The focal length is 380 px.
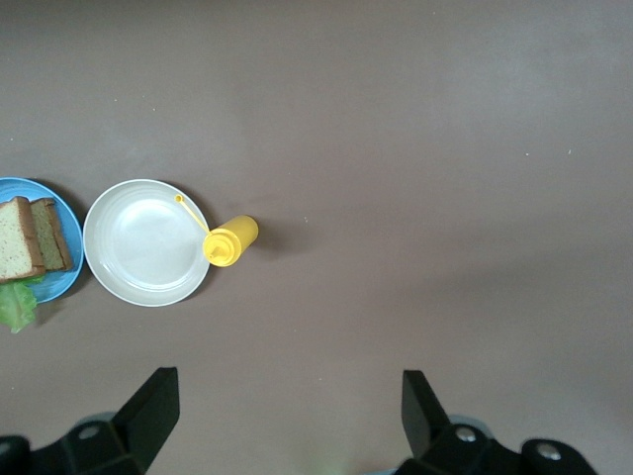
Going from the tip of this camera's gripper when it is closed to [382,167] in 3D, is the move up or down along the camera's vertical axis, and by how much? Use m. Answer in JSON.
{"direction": "up", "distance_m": 0.168}

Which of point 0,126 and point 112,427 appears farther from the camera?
point 0,126

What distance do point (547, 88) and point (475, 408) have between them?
20.73 inches

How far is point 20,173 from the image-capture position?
0.594 meters

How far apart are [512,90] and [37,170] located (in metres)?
0.736

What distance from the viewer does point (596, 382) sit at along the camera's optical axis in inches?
25.30

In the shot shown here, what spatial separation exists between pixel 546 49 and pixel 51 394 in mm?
971

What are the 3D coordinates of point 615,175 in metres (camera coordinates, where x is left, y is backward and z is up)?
(-0.454, -0.580, 0.097)

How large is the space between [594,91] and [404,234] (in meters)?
0.347

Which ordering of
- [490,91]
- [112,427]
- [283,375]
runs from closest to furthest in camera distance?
[112,427], [490,91], [283,375]

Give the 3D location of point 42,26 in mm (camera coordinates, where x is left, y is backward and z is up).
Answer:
(404, -554, 310)

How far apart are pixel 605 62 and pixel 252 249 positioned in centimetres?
59.2

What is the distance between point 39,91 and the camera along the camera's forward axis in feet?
1.871

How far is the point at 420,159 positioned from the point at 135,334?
1.789ft

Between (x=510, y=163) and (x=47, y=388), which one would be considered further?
(x=47, y=388)

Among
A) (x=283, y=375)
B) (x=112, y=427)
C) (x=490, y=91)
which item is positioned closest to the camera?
(x=112, y=427)

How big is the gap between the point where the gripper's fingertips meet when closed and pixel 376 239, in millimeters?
454

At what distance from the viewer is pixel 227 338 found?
0.638 meters

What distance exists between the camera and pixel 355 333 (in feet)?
2.076

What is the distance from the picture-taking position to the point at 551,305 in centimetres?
61.9

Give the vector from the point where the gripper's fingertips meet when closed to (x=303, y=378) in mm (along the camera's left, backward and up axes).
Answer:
(16, -485, -177)

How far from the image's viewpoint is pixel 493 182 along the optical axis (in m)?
0.585

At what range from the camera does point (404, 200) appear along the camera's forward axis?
59.1 cm

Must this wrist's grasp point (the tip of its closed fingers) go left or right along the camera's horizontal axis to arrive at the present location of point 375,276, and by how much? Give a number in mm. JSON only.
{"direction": "right", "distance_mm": 101}

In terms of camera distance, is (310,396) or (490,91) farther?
(310,396)

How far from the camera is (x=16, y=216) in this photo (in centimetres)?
54.9

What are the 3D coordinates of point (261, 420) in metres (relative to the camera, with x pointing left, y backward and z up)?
(0.100, -0.665, -0.316)
